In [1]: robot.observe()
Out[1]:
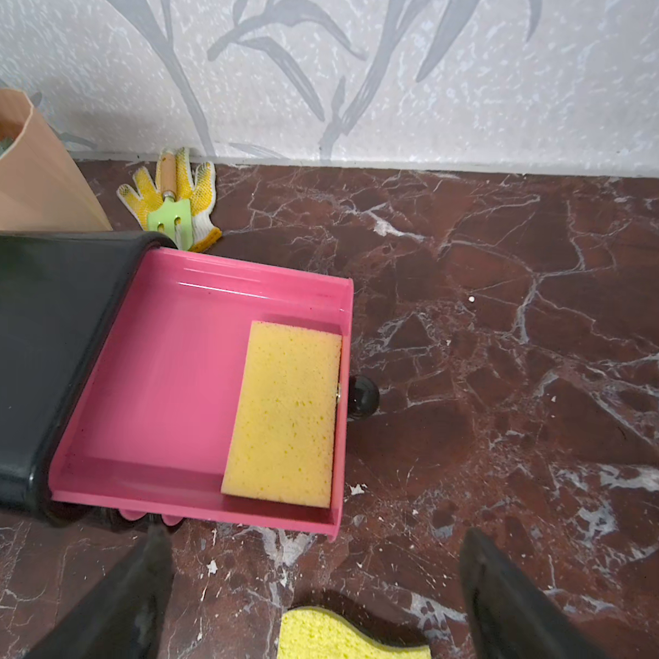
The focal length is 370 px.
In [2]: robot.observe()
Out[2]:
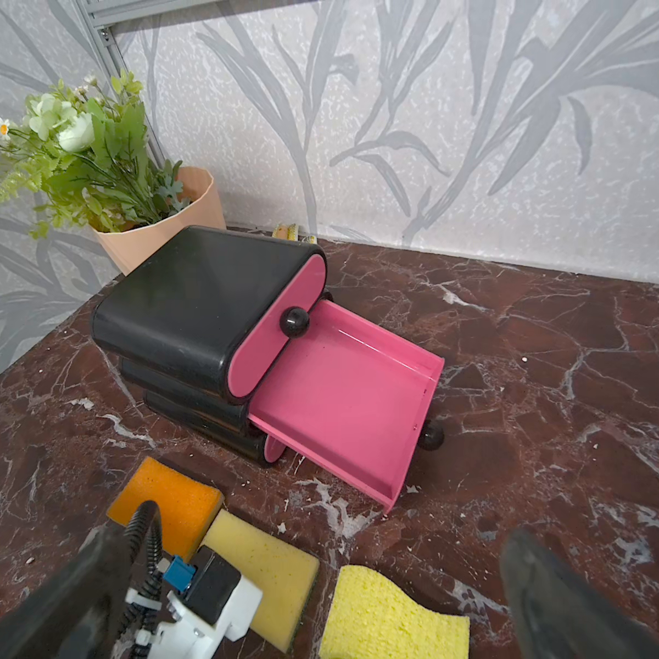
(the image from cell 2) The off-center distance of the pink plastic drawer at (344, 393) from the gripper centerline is 3cm right.
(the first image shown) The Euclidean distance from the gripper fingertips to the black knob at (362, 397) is 17cm.
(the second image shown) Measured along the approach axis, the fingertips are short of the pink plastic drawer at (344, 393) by 28cm.
